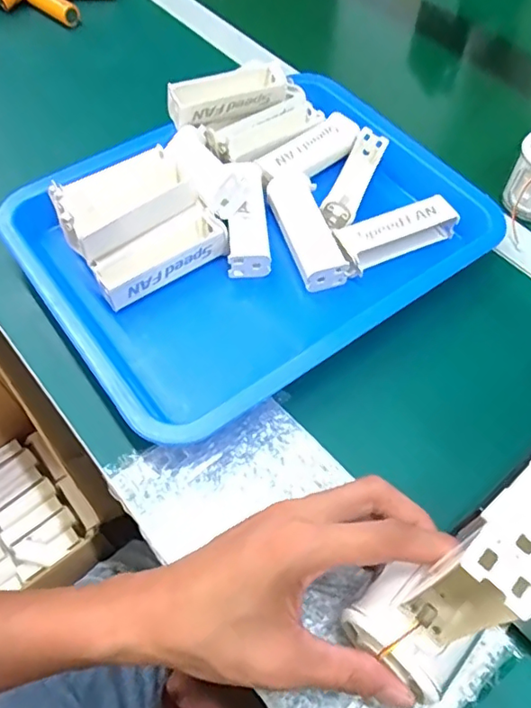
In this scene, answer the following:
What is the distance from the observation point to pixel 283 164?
474mm

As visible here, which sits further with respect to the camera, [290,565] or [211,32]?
[211,32]

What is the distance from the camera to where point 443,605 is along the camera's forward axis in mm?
263

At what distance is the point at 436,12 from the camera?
1.03 m

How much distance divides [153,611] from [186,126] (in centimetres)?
38.1

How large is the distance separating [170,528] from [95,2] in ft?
2.12

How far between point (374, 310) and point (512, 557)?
0.736 feet

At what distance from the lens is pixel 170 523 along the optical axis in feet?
1.10

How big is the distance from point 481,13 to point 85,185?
87.9cm

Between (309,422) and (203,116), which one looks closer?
(309,422)

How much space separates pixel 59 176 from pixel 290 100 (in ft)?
0.72

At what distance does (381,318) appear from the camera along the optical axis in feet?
1.26

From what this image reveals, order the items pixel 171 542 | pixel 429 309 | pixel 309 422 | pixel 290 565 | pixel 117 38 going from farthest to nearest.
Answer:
pixel 117 38 → pixel 429 309 → pixel 309 422 → pixel 171 542 → pixel 290 565

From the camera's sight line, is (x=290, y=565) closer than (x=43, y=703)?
Yes

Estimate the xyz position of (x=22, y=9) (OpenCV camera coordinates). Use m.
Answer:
(-0.289, -0.410, 0.660)

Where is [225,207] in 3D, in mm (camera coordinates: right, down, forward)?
(-31, -114, 431)

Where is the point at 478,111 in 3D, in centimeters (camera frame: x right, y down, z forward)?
(45.7, -52.0, 118.9)

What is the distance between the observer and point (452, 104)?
115.6 cm

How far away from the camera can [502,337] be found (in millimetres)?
451

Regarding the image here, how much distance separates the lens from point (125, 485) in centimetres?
34.8

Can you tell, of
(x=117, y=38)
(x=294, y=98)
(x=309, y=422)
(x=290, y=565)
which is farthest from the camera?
(x=117, y=38)

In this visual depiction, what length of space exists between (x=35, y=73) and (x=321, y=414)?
1.783 ft

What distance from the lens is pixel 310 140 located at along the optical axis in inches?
19.41
